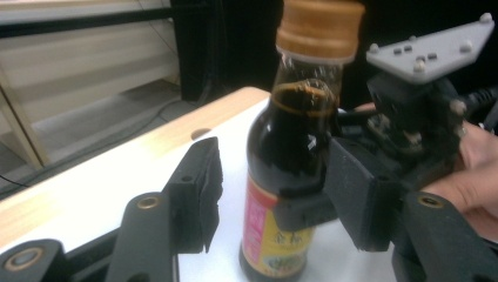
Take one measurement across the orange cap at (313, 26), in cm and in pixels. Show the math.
Physical size ~ 3.7 cm
Opposite edges: (281, 23), (357, 32)
Apparent size = sqrt((357 - 281)**2 + (32 - 23)**2) = 77 px
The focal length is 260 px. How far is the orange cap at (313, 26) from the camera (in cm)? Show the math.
Depth = focal length * physical size / apparent size = 260 * 3.7 / 77 = 12.5 cm
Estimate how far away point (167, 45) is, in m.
1.674
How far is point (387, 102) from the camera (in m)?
0.165
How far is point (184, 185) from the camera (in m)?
0.071
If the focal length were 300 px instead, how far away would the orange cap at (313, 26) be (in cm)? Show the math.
Depth = focal length * physical size / apparent size = 300 * 3.7 / 77 = 14.4 cm
